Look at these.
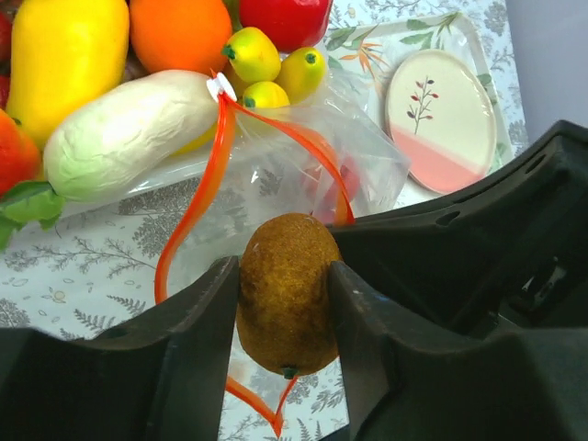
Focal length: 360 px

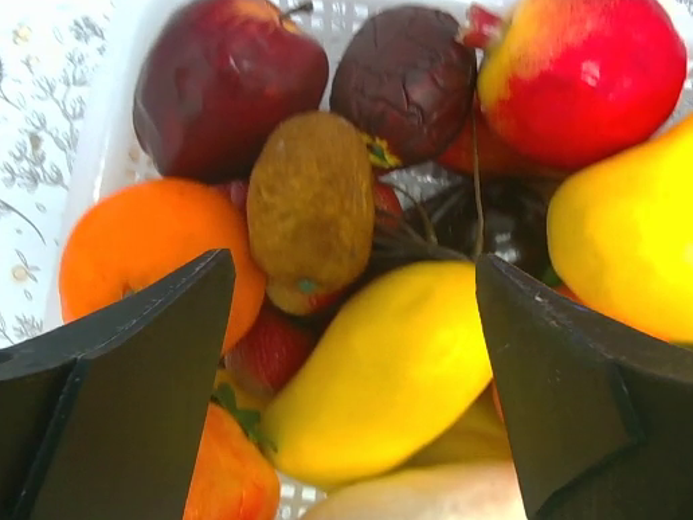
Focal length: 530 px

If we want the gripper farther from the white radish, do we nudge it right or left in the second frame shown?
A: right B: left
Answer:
B: left
